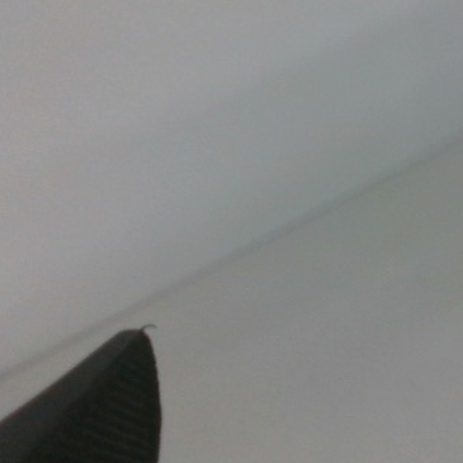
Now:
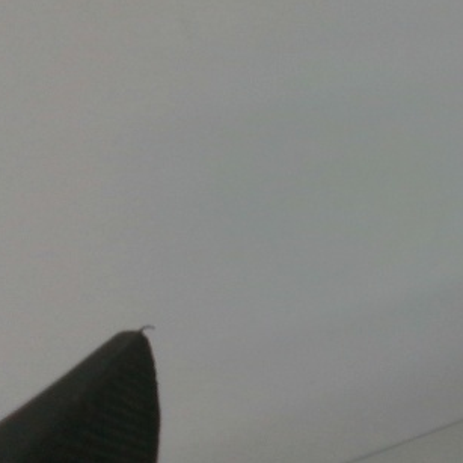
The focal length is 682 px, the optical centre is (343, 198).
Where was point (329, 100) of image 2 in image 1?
out of view
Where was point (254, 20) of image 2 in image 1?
out of view
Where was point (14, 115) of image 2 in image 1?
out of view
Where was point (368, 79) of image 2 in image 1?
out of view
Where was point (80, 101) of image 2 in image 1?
out of view
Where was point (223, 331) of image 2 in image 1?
[37, 139]
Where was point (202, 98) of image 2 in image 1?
out of view
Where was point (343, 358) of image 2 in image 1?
[192, 152]
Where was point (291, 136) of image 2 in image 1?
out of view
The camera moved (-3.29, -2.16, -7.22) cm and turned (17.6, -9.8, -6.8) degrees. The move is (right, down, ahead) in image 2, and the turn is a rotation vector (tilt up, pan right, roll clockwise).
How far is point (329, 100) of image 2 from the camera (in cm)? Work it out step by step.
Same point in image 1: out of view, so can't triangulate
Depth ≈ 55.4 cm
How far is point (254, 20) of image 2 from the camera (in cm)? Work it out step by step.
Same point in image 1: out of view, so can't triangulate
Depth ≈ 50.8 cm
